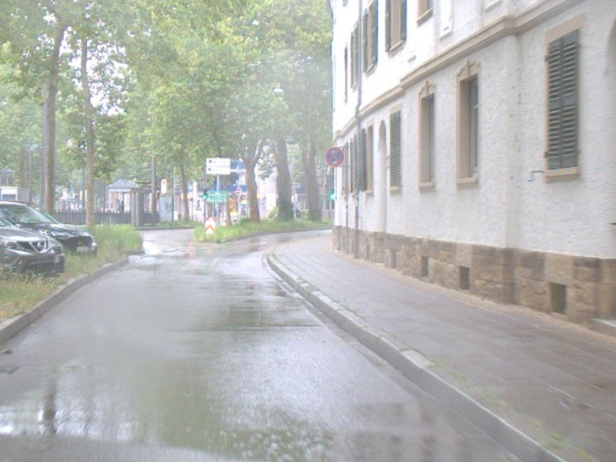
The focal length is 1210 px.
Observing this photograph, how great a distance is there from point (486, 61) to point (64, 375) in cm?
920

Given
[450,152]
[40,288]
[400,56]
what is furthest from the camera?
[400,56]

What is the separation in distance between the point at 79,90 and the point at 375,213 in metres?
19.6

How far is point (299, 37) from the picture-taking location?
7479cm

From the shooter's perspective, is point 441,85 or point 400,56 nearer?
point 441,85

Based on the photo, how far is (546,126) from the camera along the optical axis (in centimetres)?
1598

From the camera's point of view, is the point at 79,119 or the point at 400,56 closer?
the point at 400,56

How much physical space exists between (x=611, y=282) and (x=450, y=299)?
4876 millimetres

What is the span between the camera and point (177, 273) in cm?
6838

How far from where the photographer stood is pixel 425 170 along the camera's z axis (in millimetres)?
22969

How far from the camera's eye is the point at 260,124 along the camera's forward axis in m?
71.5

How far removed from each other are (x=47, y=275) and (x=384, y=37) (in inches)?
465

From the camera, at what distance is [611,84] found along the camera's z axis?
1356 centimetres

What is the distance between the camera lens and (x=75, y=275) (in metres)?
24.2

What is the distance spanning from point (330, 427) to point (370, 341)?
5.20 m

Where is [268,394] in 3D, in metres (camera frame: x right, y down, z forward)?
(-0.35, 1.35, 10.46)

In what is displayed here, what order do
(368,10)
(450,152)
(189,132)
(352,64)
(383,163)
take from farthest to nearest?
(189,132) > (352,64) > (368,10) > (383,163) > (450,152)

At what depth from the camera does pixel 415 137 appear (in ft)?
78.9

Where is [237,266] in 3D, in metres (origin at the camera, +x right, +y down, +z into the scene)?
(-4.03, 1.90, 68.71)

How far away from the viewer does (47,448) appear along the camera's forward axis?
27.6 feet

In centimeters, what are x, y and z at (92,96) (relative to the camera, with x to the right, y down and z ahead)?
(-838, -498, 4646)

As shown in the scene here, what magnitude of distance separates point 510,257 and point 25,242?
9.05 metres
